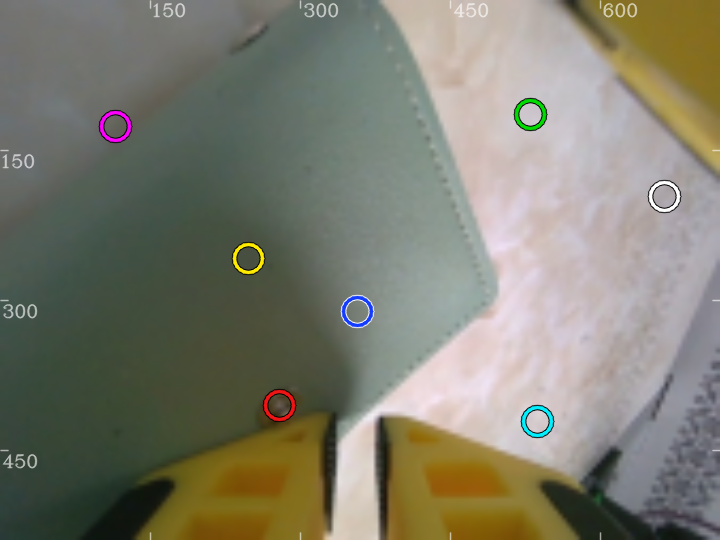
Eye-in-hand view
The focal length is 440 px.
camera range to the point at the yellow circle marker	7.2 centimetres
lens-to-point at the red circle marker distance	8.4 centimetres
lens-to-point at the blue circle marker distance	8.8 centimetres
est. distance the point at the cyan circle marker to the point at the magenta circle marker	28.0 centimetres
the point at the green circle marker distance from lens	14.5 centimetres
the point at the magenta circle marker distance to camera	6.7 centimetres
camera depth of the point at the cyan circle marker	27.4 centimetres
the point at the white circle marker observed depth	28.8 centimetres
